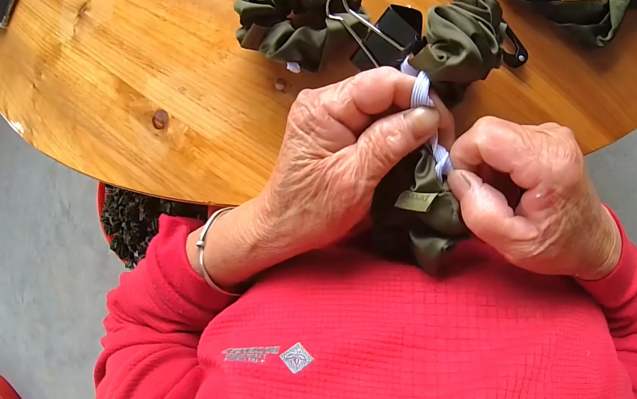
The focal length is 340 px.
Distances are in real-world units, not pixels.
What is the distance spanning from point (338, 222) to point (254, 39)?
0.426 ft

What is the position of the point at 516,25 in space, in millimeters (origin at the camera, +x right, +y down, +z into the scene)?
(147, -134, 202)

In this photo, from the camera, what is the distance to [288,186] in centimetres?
15.9

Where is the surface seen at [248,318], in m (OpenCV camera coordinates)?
(-0.042, 0.070, 0.190)

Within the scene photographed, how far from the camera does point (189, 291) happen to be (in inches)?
8.38

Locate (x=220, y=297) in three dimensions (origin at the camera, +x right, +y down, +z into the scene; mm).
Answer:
(-66, 65, 214)

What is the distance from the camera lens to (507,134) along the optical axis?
0.430 feet

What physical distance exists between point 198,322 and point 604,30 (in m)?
0.388

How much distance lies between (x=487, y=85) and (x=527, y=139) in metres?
0.108

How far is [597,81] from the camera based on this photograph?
0.196m

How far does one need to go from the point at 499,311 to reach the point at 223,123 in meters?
0.221

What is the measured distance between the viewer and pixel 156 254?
0.740 feet

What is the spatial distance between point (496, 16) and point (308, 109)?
0.382 ft

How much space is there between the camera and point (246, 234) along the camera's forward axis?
18.5cm

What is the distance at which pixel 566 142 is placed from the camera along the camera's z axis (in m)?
0.120

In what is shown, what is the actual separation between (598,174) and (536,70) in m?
0.986

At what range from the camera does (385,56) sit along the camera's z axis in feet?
0.658

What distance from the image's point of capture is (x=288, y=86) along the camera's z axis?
232mm
